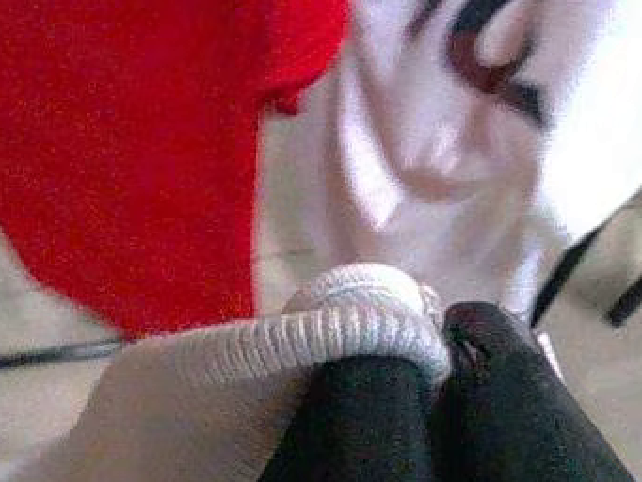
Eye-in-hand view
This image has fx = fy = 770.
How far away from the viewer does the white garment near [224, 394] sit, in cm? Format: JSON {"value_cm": 8.0}
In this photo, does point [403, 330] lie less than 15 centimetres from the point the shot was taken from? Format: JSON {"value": true}
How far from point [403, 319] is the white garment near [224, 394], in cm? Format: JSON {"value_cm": 2.1}
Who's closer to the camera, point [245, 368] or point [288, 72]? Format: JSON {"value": "point [245, 368]"}
